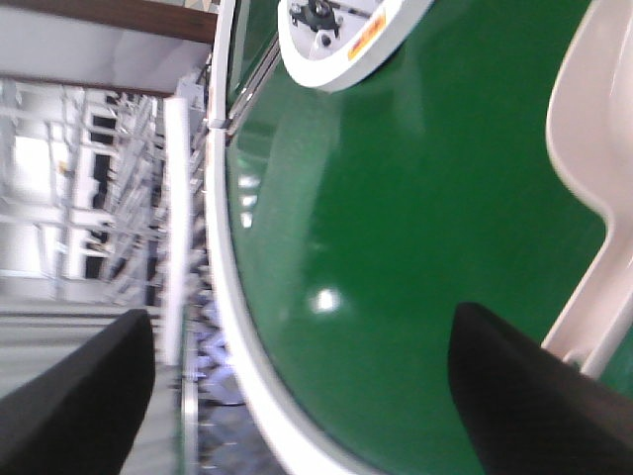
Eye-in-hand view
With respect to the fingers, the dustpan handle seen at (603, 326) is located on the right.
From the viewpoint of this photo, the dustpan handle seen at (603, 326) is twenty-six centimetres away.
